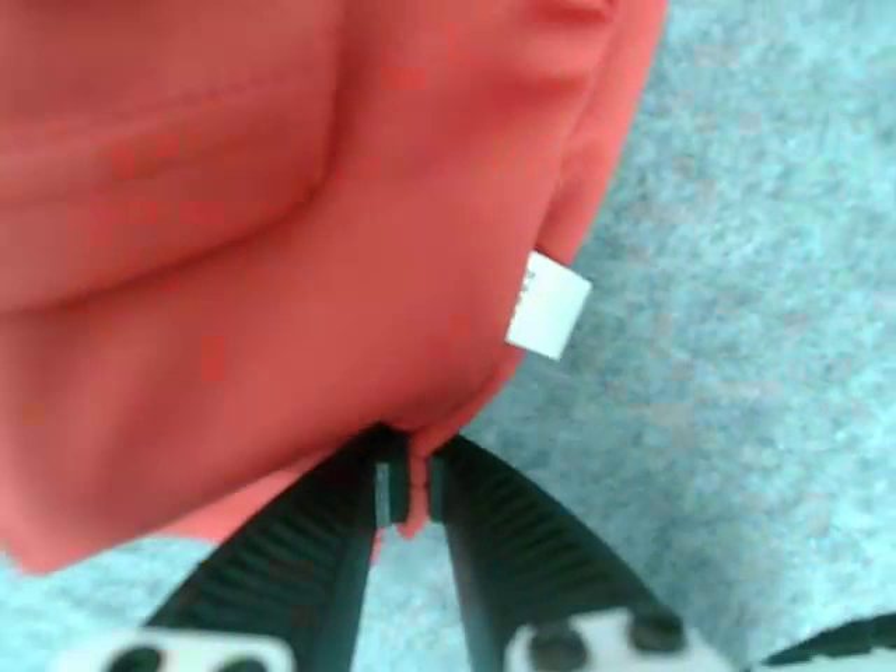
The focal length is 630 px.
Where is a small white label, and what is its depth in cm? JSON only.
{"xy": [555, 293], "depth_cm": 11.1}
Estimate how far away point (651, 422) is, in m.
0.13
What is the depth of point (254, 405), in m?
0.11
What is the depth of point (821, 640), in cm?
16.5
